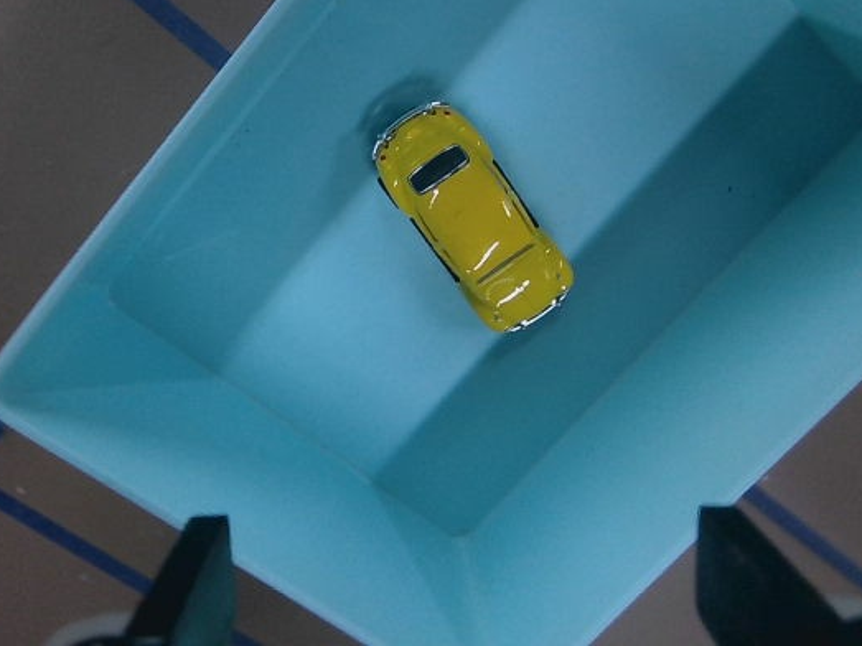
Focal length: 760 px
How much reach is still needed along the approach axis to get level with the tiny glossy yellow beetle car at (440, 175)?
15.8 centimetres
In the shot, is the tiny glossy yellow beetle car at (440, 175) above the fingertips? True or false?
True
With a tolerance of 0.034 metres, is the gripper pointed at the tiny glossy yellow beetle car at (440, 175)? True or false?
False
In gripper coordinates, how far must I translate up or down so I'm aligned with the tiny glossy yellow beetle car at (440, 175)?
Up: 7.5 centimetres
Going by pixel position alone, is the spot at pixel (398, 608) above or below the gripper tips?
Below
